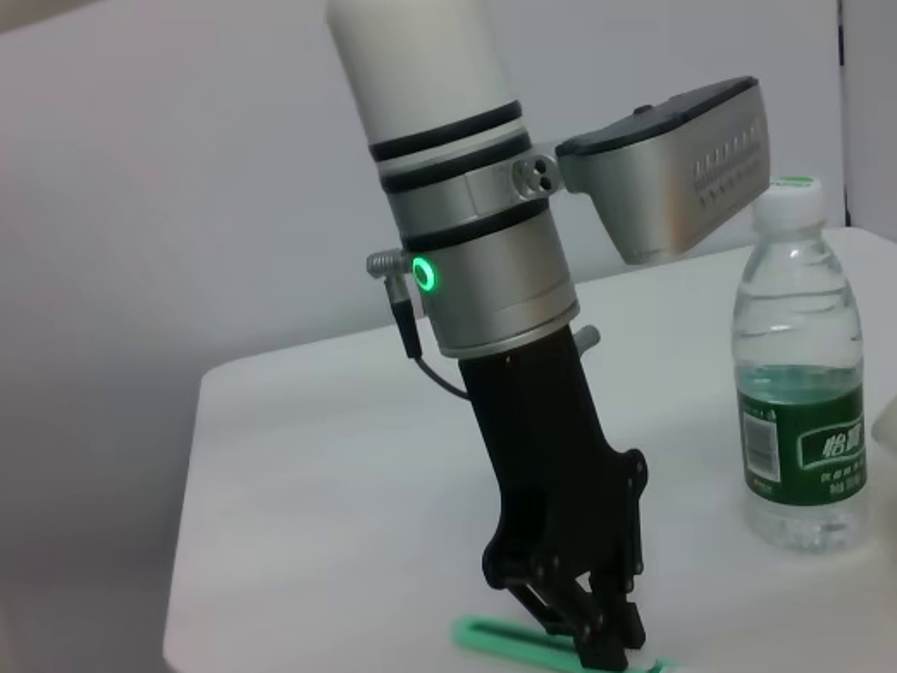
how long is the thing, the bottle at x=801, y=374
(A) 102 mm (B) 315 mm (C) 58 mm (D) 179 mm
(D)

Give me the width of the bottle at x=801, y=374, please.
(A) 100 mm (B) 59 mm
(B)

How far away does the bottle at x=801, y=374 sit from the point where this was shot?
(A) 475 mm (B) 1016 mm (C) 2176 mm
(A)

